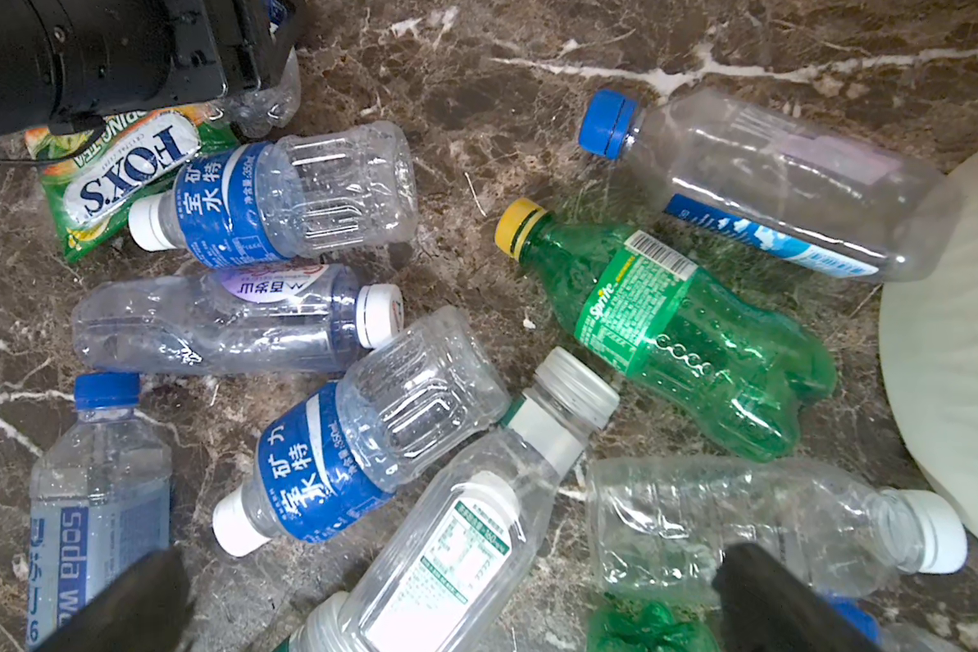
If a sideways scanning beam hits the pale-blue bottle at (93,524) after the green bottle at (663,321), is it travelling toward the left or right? left
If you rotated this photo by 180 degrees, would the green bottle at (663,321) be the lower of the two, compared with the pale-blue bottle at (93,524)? yes
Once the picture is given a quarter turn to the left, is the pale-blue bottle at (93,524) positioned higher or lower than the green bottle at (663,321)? lower
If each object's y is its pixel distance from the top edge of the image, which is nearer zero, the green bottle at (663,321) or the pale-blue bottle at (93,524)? the green bottle
